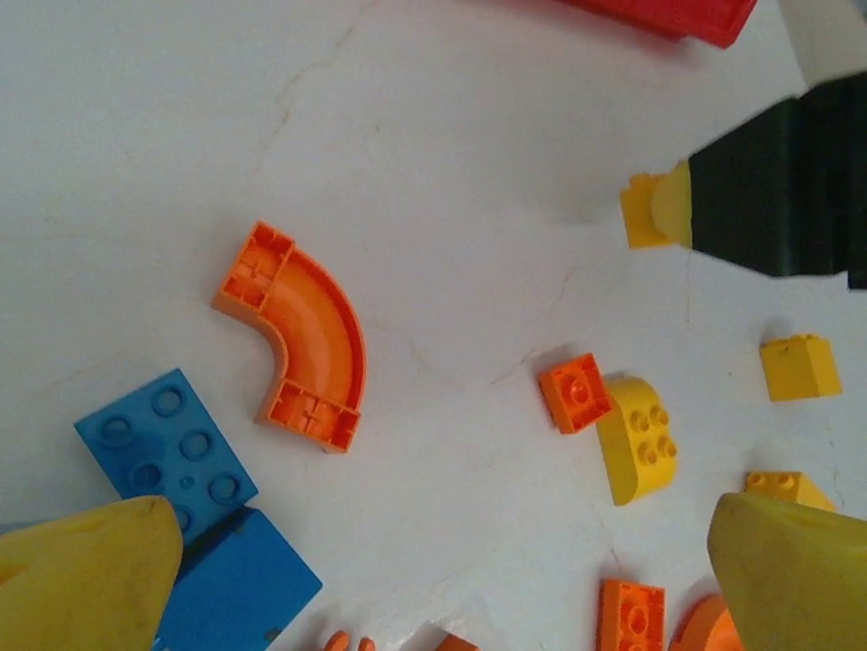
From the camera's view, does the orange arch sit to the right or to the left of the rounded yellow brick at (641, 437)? left
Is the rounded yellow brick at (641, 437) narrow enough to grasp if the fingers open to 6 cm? yes
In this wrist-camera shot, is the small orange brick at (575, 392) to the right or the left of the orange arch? right
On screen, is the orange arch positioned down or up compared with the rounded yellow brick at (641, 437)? up
